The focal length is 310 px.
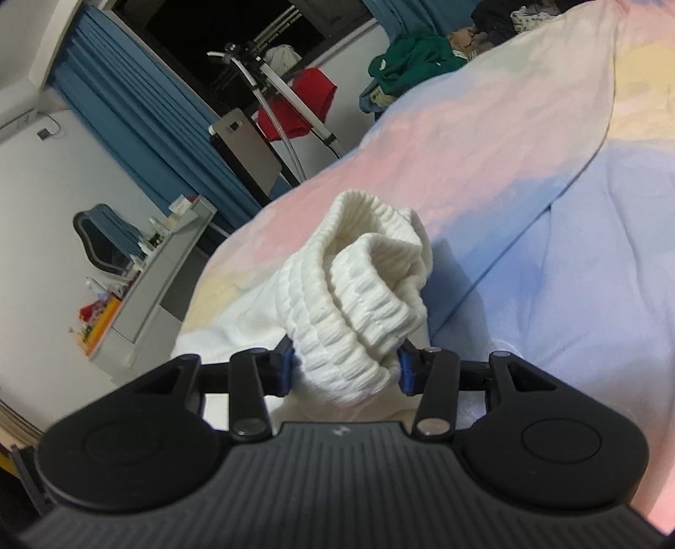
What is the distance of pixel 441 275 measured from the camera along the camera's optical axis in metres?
0.266

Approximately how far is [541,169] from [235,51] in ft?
3.716

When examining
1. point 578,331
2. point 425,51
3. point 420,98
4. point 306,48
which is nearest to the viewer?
point 578,331

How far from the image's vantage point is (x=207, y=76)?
5.874ft

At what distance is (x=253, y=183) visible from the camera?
1187 millimetres

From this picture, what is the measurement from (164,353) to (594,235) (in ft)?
5.367

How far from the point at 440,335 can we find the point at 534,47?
548 millimetres

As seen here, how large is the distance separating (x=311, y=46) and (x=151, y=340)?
1982 mm

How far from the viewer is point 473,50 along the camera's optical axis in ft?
3.562

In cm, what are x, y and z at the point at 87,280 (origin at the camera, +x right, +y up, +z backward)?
(-142.1, -7.6, -129.8)

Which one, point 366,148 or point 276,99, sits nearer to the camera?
point 366,148

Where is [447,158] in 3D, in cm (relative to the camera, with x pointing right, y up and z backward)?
(13.7, 14.3, -38.2)

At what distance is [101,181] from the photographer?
5.701 feet

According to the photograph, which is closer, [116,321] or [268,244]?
[268,244]

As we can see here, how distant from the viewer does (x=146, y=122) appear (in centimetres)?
170.5

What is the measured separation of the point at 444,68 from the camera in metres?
1.071

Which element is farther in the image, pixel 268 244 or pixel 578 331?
pixel 268 244

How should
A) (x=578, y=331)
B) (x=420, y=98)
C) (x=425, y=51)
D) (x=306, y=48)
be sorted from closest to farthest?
1. (x=578, y=331)
2. (x=420, y=98)
3. (x=425, y=51)
4. (x=306, y=48)

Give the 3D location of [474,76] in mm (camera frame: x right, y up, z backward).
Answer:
(238, 348, -460)

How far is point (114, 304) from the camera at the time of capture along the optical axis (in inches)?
49.28

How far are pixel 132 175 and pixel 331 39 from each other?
5.807ft

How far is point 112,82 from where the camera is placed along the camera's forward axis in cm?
146.4

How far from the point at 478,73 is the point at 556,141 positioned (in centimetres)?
30.7
